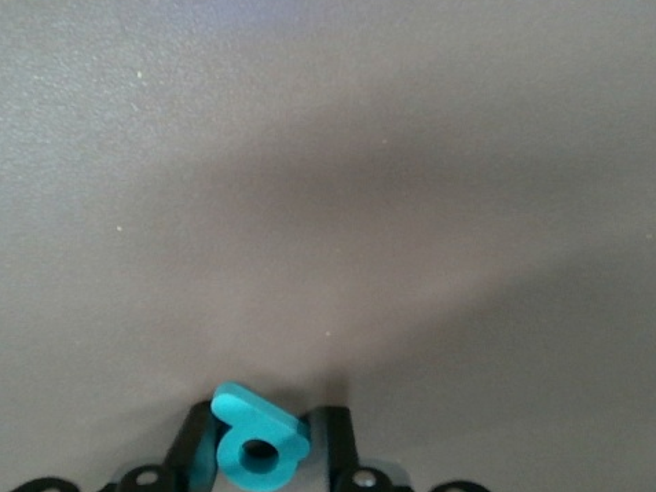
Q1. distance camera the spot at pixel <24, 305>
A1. About 14.7 cm from the camera.

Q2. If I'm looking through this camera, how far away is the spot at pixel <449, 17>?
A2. About 13.8 cm from the camera.

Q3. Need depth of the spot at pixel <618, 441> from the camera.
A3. The depth is 16.5 cm.

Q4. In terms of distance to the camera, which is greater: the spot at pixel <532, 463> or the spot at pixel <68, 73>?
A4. That's the spot at pixel <532, 463>.

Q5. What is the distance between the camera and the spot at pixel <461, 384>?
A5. Estimated at 15.9 cm.

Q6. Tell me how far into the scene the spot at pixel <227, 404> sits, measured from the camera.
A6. About 14.7 cm.

